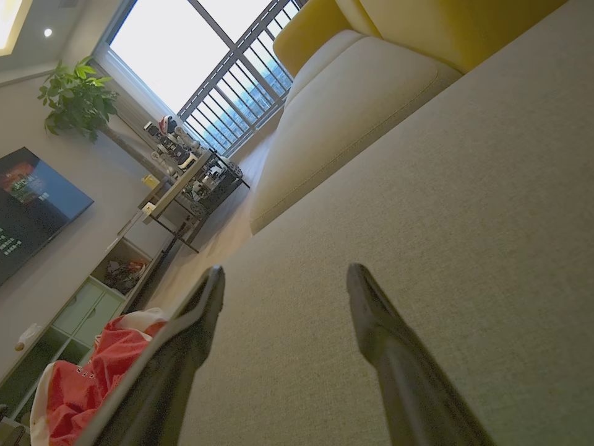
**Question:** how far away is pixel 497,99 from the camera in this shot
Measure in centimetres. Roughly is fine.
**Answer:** Roughly 30 cm

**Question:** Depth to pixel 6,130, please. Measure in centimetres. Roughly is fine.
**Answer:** Roughly 264 cm

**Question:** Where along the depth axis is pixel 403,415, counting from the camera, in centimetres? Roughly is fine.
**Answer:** Roughly 6 cm

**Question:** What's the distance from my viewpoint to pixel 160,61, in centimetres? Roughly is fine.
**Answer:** Roughly 388 cm

